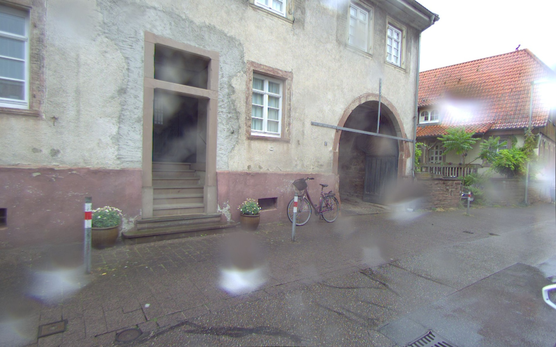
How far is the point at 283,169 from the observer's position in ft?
24.1

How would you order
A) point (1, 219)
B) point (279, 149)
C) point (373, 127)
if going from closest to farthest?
point (1, 219)
point (279, 149)
point (373, 127)

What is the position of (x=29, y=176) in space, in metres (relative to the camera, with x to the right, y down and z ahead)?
(-3.78, 0.02, 4.31)

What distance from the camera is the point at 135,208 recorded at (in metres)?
5.25

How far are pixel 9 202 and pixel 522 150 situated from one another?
20310 mm

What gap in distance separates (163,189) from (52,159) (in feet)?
7.08

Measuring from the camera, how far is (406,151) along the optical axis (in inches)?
435

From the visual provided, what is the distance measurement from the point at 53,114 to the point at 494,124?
68.6 feet

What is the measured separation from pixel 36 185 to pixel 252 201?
3719 millimetres

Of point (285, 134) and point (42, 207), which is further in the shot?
point (285, 134)

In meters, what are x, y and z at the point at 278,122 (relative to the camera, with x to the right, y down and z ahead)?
(-0.05, -1.34, 7.44)

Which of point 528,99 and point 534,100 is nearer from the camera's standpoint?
point 528,99

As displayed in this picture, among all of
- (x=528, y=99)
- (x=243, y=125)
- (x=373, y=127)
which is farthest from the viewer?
(x=528, y=99)

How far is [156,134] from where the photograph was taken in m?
7.24

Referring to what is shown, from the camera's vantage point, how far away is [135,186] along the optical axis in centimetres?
523

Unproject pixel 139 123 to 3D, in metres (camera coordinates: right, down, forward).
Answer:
(-2.61, -0.93, 5.30)

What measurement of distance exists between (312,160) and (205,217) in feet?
11.2

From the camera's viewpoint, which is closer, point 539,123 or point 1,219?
point 1,219

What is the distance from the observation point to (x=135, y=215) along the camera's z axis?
523cm

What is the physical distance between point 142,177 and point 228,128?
2.03 metres

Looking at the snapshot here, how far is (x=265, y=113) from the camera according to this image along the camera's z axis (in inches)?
284

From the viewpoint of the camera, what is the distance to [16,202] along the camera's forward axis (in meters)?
4.22

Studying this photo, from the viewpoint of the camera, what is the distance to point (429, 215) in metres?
9.62
